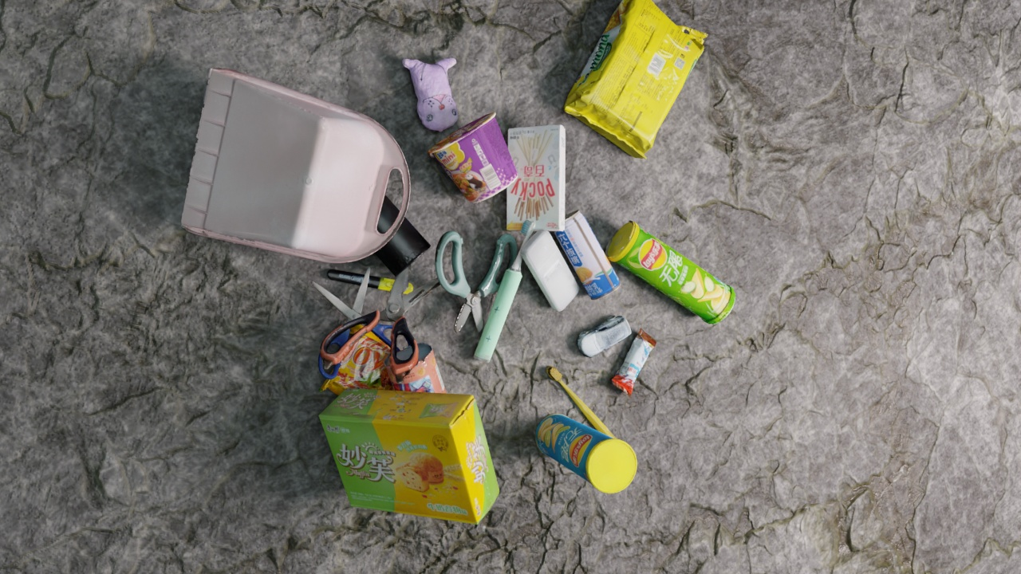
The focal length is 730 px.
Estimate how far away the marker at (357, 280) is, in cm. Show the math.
Edges: (325, 274), (414, 288)
Physical size parallel to the image plane ≈ 12.9 cm
Size in the image = √((414 - 325)² + (288 - 274)²) = 90 px
Distance = focal length · physical size / size in the image = 730 · 12.9 / 90 = 104.6 cm
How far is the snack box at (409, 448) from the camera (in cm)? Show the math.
Edges: (332, 456), (491, 456)
Physical size parallel to the image plane ≈ 21.0 cm
Size in the image = 491 - 332 = 159 px
Distance = focal length · physical size / size in the image = 730 · 21.0 / 159 = 96.4 cm
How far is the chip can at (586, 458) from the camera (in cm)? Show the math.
Edges: (540, 420), (632, 481)
Physical size parallel to the image plane ≈ 15.8 cm
Size in the image = √((632 - 540)² + (481 - 420)²) = 110 px
Distance = focal length · physical size / size in the image = 730 · 15.8 / 110 = 104.9 cm
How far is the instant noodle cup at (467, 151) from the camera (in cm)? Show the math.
Edges: (428, 153), (496, 115)
Physical size parallel to the image plane ≈ 11.2 cm
Size in the image = √((496 - 428)² + (153 - 115)²) = 78 px
Distance = focal length · physical size / size in the image = 730 · 11.2 / 78 = 104.8 cm
